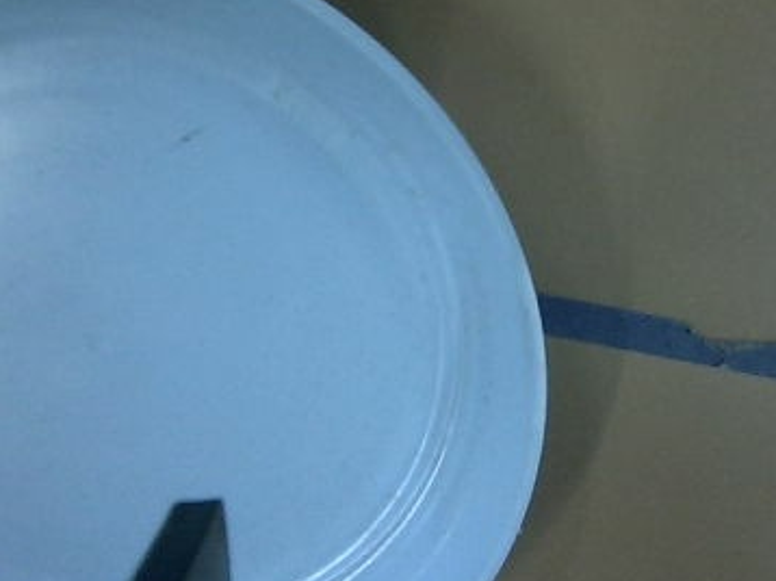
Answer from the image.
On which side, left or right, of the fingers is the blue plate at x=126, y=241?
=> Left
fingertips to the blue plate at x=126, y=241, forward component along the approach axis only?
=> 6.5 cm
